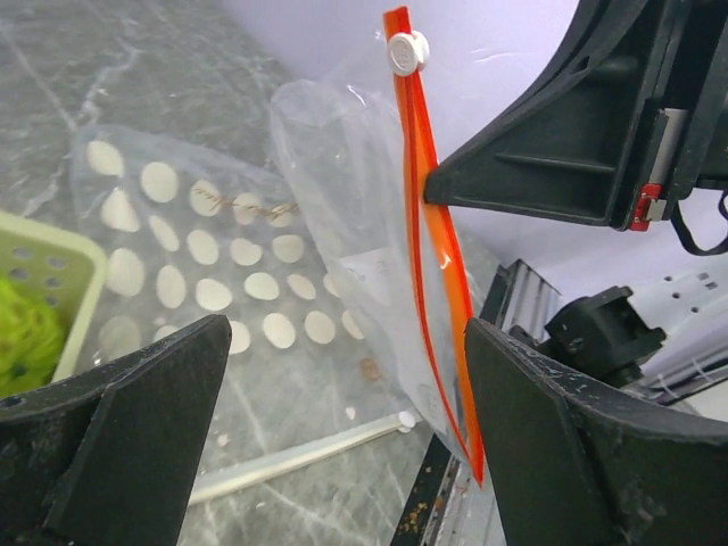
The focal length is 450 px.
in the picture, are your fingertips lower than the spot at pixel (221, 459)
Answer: no
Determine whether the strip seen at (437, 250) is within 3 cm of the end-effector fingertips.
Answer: no
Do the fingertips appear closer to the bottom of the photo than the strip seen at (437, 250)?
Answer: yes
